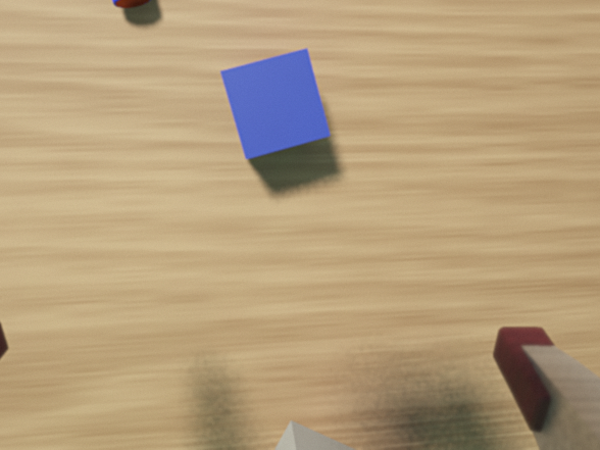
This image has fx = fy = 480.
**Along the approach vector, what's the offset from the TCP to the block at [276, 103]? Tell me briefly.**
Close to 92 millimetres.

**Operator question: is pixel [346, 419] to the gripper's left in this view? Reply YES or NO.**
NO.

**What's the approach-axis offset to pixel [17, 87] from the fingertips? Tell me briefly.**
About 112 millimetres, forward only.

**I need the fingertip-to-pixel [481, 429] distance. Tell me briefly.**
About 182 millimetres from pixel [481, 429].

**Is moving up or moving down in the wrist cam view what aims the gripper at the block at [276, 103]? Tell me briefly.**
Looks like up.

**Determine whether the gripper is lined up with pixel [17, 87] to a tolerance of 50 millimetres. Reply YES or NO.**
NO.

